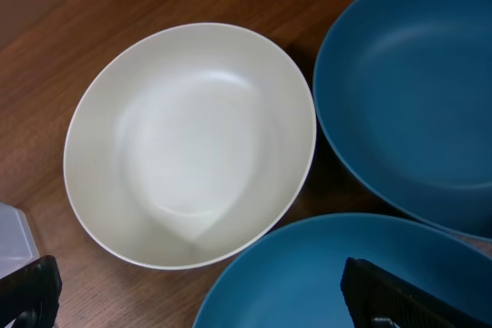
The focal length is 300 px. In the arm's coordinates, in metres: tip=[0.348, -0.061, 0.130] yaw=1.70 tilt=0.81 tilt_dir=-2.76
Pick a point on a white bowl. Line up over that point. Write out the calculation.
White bowl: at (191, 133)
Where the gripper would land: (248, 271)
Offset right in the picture ≈ -0.054 m
Offset up in the picture ≈ 0.120 m
Picture right, in the arm's axes = (cos(yaw), sin(yaw)) = (cos(1.70), sin(1.70)) = (-0.129, 0.992)
Picture up, in the arm's axes = (-sin(yaw), cos(yaw)) = (-0.992, -0.129)
Move = offset right · picture right + offset up · picture up = -0.054 · (-0.129, 0.992) + 0.120 · (-0.992, -0.129) = (-0.112, -0.069) m
Goal = tip + move = (0.348, -0.061) + (-0.112, -0.069) = (0.236, -0.130) m
Length of the move = √((-0.112)² + (-0.069)²) = 0.132 m
Lined up to begin with (within 0.02 m)? 0.132 ≥ 0.02, so no
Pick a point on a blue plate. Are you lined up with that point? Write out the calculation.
Blue plate: at (277, 290)
Where the gripper would land: (248, 271)
Offset right in the picture ≈ 0.016 m
Offset up in the picture ≈ -0.013 m
Picture right, in the arm's axes = (cos(yaw), sin(yaw)) = (cos(1.70), sin(1.70)) = (-0.129, 0.992)
Picture up, in the arm's axes = (-sin(yaw), cos(yaw)) = (-0.992, -0.129)
Move = offset right · picture right + offset up · picture up = 0.016 · (-0.129, 0.992) + (-0.013) · (-0.992, -0.129) = (0.011, 0.018) m
Goal = tip + move = (0.348, -0.061) + (0.011, 0.018) = (0.359, -0.043) m
Length of the move = √(0.011² + 0.018²) = 0.021 m
Lined up (within 0.02 m)? 0.021 ≥ 0.02, so no
